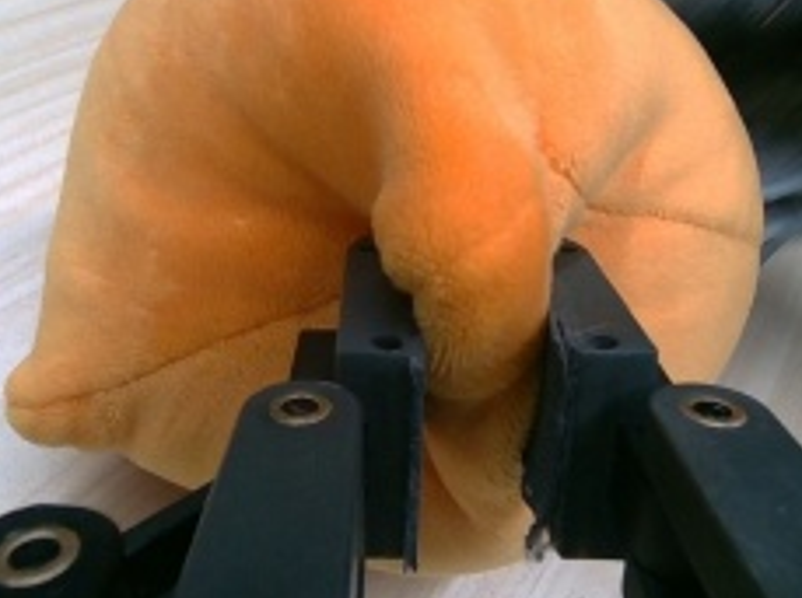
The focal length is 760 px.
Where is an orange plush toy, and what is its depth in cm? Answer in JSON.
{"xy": [390, 152], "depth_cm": 8.2}
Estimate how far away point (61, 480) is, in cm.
15.3
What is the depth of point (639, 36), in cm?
9.2
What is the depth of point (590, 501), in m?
0.079
